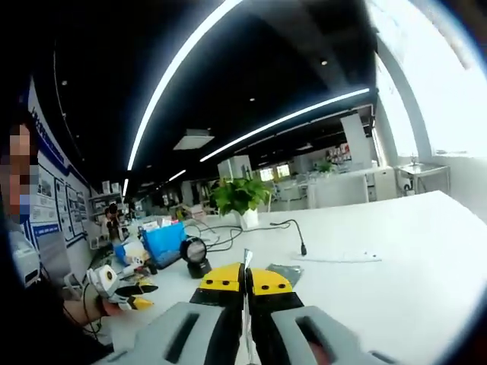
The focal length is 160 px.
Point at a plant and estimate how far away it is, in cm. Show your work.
Location: (240, 195)
Edge pixels: (213, 196), (268, 196)
Apparent size = 268 - 213 = 55 px
Physical size: about 32.8 cm
Distance from the camera = focal length * physical size / apparent size = 160 * 32.8 / 55 = 95.4 cm
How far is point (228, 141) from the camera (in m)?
4.80
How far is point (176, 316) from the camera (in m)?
0.05
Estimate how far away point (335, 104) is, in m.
3.64
